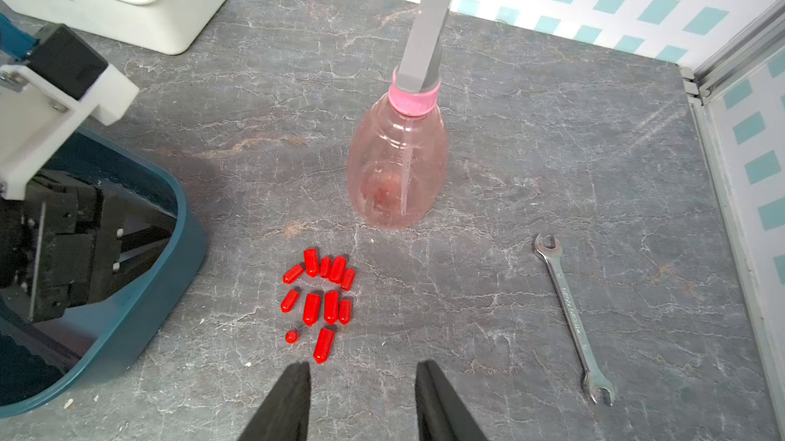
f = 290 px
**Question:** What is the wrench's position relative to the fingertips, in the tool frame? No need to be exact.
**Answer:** Right by 8 in, down by 5 in, forward by 4 in.

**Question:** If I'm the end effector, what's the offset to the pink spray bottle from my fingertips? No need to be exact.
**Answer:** Right by 1 in, up by 2 in, forward by 5 in.

